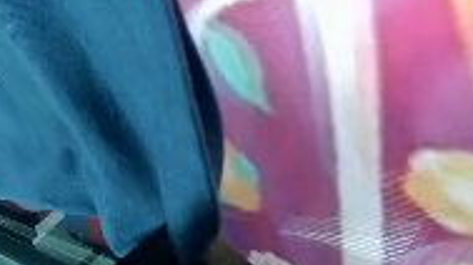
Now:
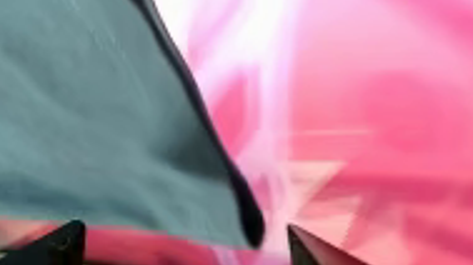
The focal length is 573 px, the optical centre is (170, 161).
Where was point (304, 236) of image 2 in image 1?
on the gripper
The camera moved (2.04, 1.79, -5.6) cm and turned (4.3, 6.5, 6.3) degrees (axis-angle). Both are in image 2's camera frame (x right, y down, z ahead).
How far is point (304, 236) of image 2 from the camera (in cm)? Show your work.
In image 1: it moves with the camera, so can't triangulate
Depth by eye ≈ 15.3 cm
